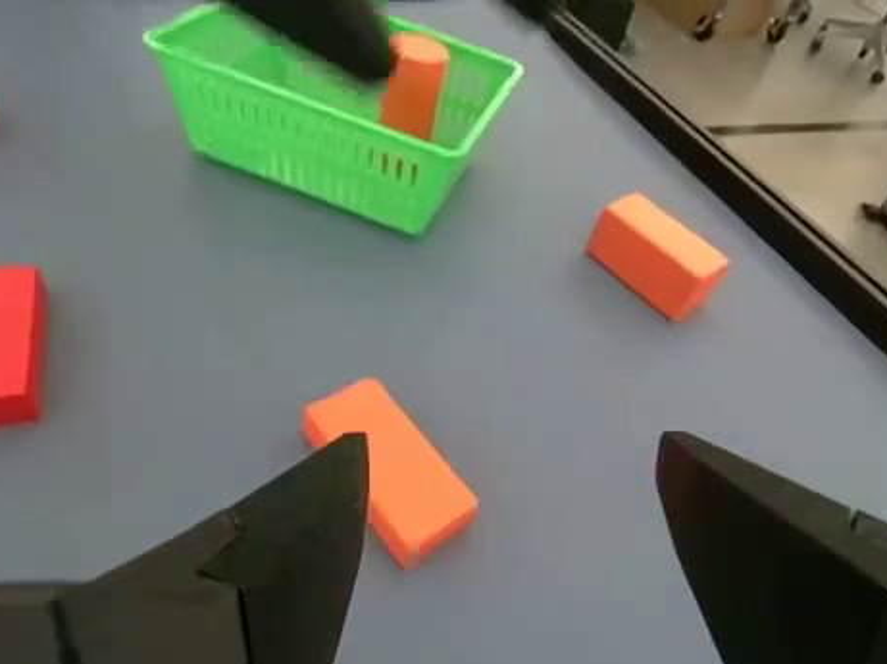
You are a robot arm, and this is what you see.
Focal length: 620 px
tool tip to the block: 96 mm
